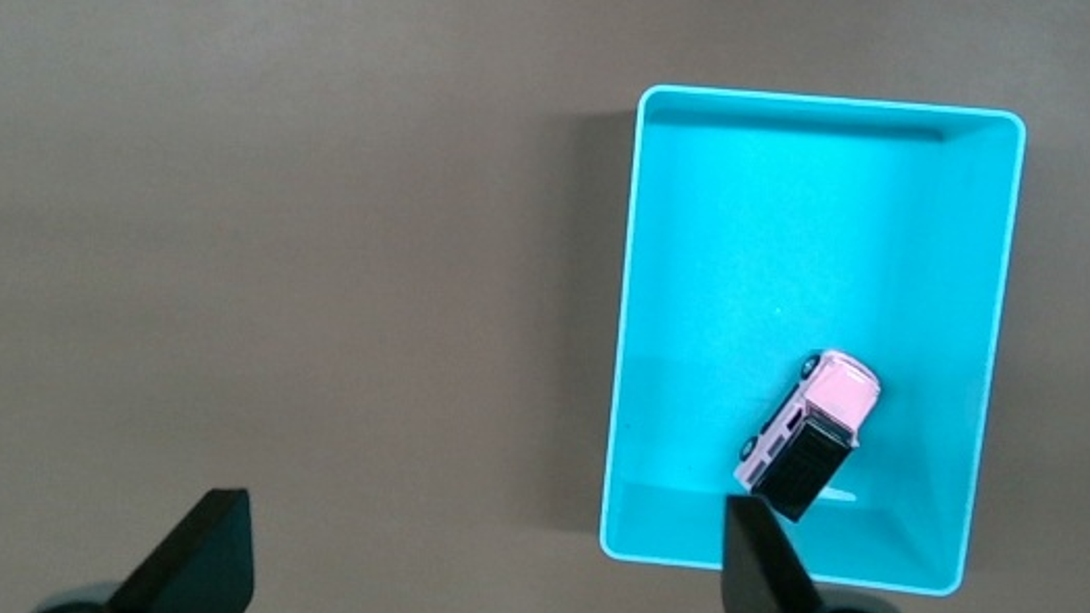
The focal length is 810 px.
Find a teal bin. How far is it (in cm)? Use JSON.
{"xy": [800, 225], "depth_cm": 60.2}
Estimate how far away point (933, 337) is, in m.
0.58
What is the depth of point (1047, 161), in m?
0.58
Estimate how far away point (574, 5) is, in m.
0.61
